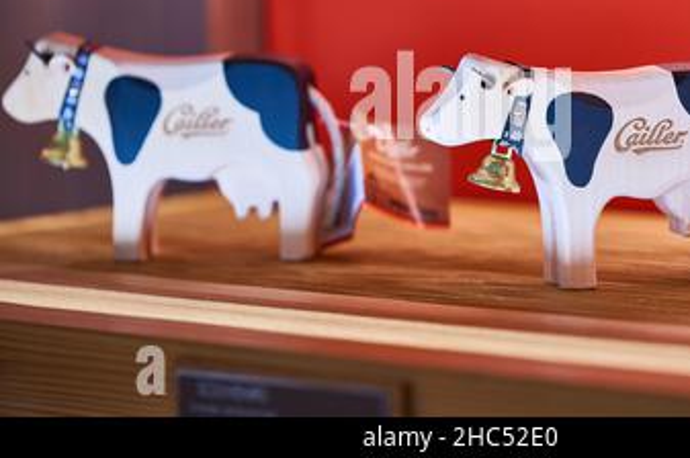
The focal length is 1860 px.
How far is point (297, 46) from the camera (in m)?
0.910
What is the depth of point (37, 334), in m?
0.661
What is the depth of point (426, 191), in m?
0.796
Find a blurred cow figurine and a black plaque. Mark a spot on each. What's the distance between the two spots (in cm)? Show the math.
Blurred cow figurine: pixel (621, 150), depth ≈ 67.5 cm
Black plaque: pixel (275, 397), depth ≈ 61.9 cm
Gap in the image plane ≈ 14.5 cm
Depth gap = 67.5 − 61.9 = 5.6 cm
Straight-line distance = √(gap in the image plane² + depth gap²) = √(14.5² + 5.6²) = 15.5 cm
